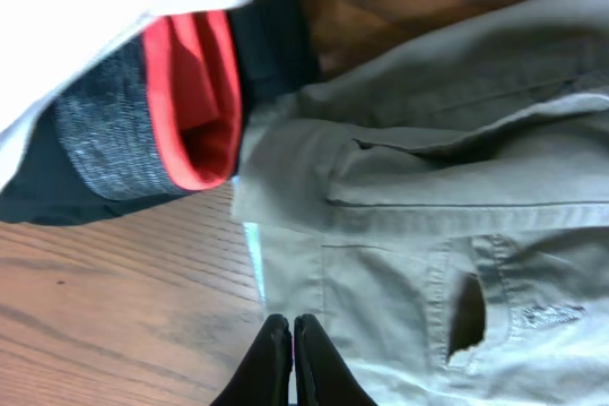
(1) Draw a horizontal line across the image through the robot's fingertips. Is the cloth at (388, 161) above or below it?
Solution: Above.
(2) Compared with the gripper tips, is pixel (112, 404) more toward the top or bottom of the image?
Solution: Bottom.
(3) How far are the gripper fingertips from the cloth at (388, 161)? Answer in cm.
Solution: 13.5 centimetres.
